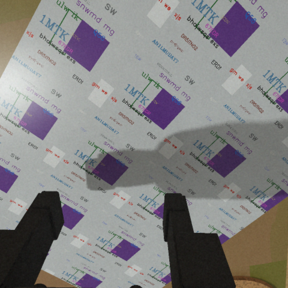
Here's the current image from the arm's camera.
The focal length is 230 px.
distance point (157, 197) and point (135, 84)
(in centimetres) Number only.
8.9
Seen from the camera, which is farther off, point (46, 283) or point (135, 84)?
point (46, 283)
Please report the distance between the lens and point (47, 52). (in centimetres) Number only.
13.5
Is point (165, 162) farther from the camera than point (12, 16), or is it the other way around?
point (165, 162)
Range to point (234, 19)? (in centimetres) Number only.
12.6
